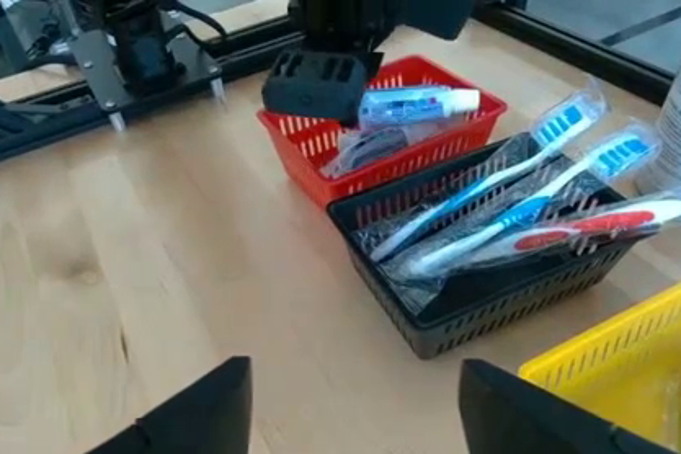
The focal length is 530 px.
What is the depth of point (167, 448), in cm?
6.7
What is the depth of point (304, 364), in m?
0.32
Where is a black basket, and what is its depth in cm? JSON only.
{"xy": [503, 294], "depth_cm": 26.8}
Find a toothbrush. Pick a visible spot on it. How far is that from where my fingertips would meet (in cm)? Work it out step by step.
Where the fingertips would meet: at (362, 382), depth ≈ 10.9 cm
Toothbrush: at (624, 152), depth ≈ 30.9 cm
Ahead = object depth − fingertip depth = 30.9 − 10.9 = 20.0 cm
Right of the fingertips ≈ 17.4 cm
Down from the fingertips ≈ -10.0 cm
Total distance = √(ahead² + right² + down²) = √(20.0² + 17.4² + (-10.0)²) = 28.3 cm
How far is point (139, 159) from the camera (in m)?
0.48
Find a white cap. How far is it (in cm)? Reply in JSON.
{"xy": [464, 98], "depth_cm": 36.9}
